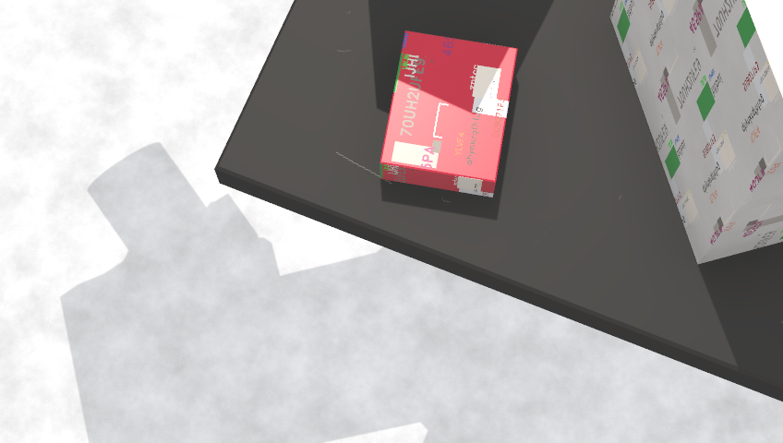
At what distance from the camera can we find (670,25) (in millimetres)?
715

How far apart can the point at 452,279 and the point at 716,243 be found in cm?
99.8

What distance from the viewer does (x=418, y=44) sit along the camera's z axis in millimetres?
791

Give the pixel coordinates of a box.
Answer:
(448,113)

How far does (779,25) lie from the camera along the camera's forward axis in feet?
1.969

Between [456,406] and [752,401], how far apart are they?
0.360 metres

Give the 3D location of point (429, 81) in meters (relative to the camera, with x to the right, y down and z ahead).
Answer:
(0.022, -0.079, 0.784)

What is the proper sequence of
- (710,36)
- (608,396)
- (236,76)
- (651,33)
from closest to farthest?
1. (710,36)
2. (651,33)
3. (608,396)
4. (236,76)

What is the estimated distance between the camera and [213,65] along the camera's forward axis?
182.2 cm

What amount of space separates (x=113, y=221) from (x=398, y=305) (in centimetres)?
37.8

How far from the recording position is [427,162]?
2.523ft

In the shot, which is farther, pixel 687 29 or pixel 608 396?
pixel 608 396

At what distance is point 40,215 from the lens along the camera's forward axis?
1759 mm

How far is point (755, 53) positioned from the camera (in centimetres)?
60.8

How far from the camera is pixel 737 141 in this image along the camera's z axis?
661 mm

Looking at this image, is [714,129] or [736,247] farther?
[736,247]

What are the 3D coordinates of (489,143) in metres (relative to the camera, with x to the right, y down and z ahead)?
(0.055, -0.043, 0.772)
